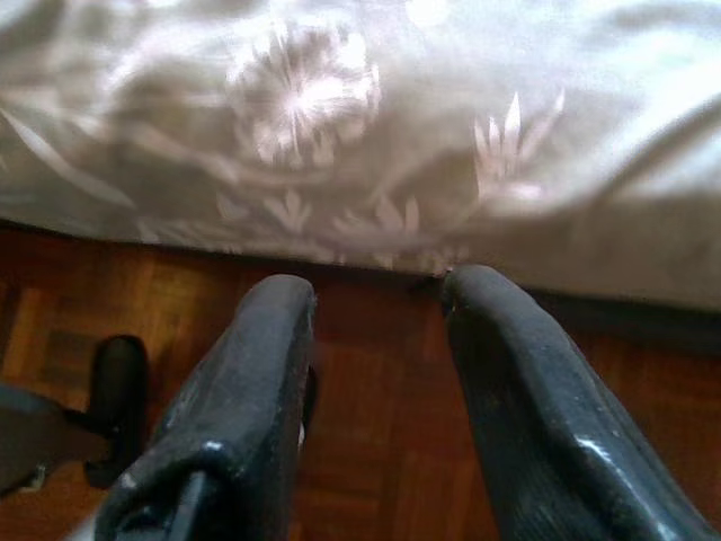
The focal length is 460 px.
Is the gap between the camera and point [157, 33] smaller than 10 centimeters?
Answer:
no
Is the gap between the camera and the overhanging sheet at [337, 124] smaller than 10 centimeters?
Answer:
no
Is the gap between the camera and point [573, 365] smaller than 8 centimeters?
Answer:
yes
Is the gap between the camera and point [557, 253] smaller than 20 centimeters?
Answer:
no
